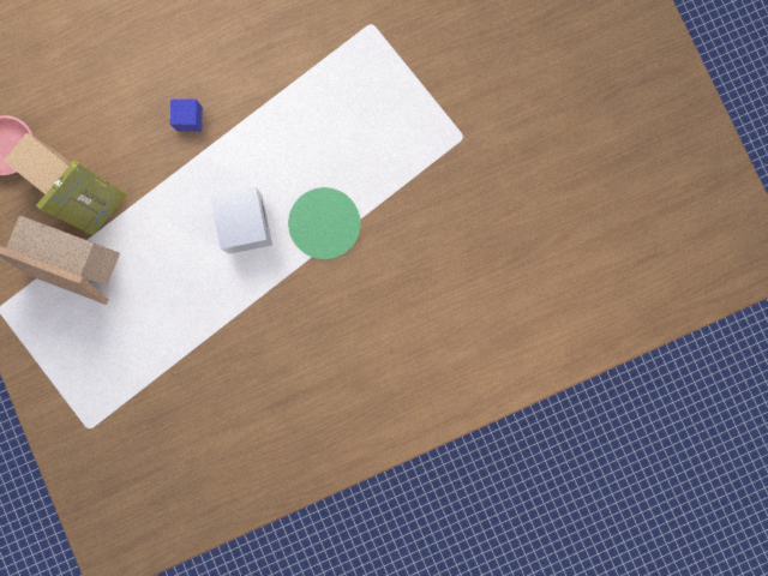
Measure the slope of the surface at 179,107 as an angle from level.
0 deg.

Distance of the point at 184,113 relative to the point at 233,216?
16.3 centimetres.

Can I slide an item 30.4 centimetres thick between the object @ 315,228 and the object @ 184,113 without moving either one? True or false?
False.

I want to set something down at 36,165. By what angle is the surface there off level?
0 deg.

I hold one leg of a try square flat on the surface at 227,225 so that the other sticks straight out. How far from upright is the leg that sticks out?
0 deg.

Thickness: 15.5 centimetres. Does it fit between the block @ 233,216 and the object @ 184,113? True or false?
False.

